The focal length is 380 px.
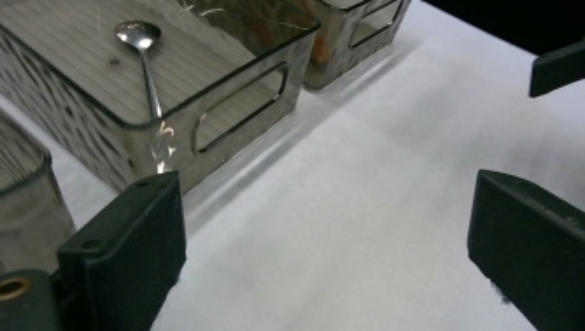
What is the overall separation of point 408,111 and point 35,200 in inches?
11.33

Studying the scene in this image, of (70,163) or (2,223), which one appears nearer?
(2,223)

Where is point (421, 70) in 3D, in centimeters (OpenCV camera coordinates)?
(13.2, -9.7, 38.8)

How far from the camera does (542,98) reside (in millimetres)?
400

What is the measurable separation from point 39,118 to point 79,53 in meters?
0.09

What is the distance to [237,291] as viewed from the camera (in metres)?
0.21

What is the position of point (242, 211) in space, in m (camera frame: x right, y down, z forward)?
(-0.031, 0.029, 0.239)

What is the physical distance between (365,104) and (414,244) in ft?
0.45

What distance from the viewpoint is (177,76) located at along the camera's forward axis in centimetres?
30.6

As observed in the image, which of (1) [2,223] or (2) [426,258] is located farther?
(2) [426,258]

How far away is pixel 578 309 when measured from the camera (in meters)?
0.07

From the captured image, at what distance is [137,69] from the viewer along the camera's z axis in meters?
0.30

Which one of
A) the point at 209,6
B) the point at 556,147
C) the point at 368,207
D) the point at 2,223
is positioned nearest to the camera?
the point at 2,223

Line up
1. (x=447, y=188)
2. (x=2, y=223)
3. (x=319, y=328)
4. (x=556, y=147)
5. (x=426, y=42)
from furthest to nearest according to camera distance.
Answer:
(x=426, y=42) → (x=556, y=147) → (x=447, y=188) → (x=319, y=328) → (x=2, y=223)

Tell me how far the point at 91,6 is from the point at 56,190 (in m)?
0.26

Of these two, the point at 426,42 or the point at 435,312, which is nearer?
the point at 435,312

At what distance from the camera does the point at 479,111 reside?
0.36 m

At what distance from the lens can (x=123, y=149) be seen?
0.600 feet

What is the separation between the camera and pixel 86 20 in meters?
0.33

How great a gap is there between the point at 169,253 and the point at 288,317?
0.13m

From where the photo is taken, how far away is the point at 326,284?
218 mm

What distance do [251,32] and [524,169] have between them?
0.838ft

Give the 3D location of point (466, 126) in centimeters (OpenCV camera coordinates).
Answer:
(15.8, -3.5, 34.2)
